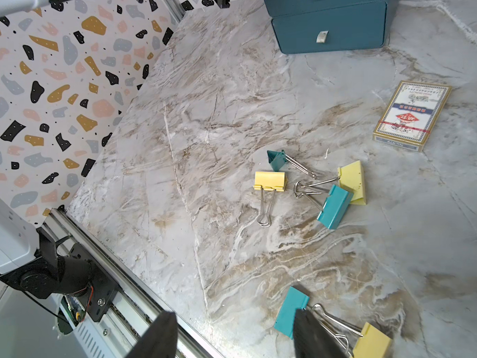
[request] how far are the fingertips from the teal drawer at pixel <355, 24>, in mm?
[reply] Approximately 437 millimeters.
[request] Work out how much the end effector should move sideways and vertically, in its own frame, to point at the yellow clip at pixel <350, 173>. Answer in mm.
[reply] 151 millimeters right, then 35 millimeters down.
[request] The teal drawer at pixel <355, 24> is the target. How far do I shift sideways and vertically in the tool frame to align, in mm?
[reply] 183 millimeters right, then 140 millimeters up.
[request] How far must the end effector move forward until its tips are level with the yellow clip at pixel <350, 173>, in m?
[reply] Approximately 0.227 meters.
